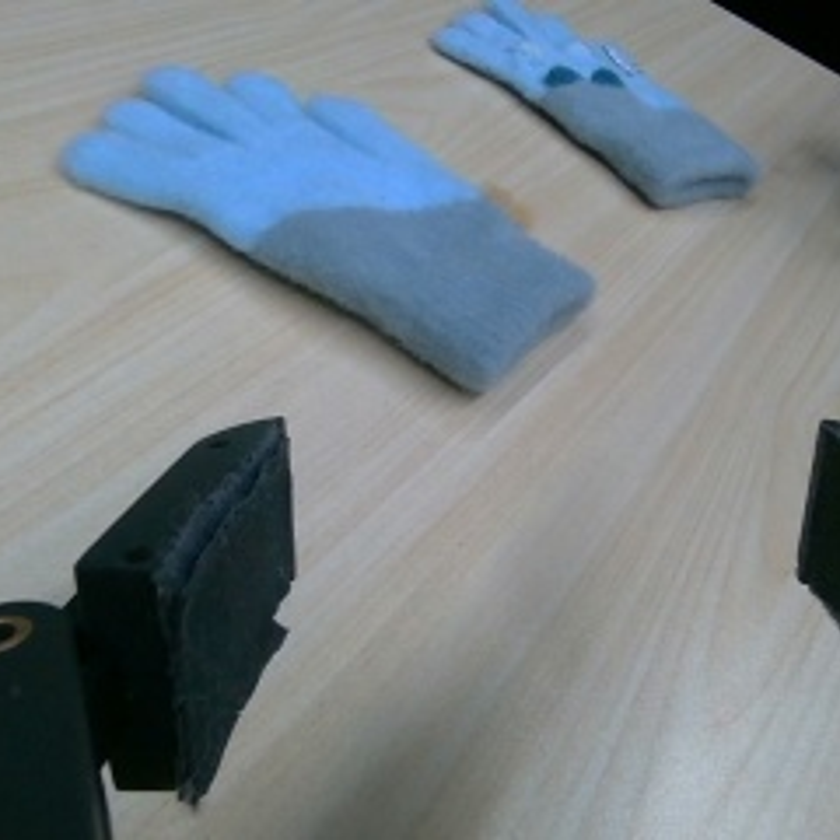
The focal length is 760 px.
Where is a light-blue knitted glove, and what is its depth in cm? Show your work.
Pixel: (288, 173)
Endpoints: (132, 98), (563, 325)
Apparent size = sqrt((563 - 132)^2 + (325 - 98)^2) = 487 px
Real size: about 13.4 cm
Depth = focal length * real size / apparent size = 760 * 13.4 / 487 = 20.9 cm
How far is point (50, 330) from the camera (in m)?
0.158
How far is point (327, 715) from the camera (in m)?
0.126
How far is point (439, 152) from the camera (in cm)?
24.5
